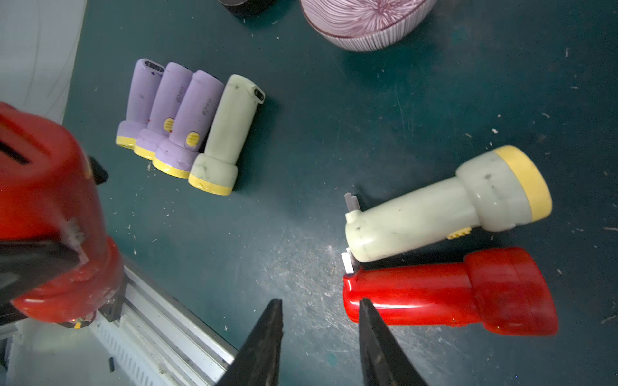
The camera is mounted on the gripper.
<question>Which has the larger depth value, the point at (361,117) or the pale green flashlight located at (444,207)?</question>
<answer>The point at (361,117).</answer>
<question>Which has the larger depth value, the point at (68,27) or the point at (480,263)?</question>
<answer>The point at (68,27).</answer>
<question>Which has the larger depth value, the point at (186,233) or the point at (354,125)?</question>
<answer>The point at (186,233).</answer>
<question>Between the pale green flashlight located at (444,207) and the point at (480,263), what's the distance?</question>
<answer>37 mm.</answer>
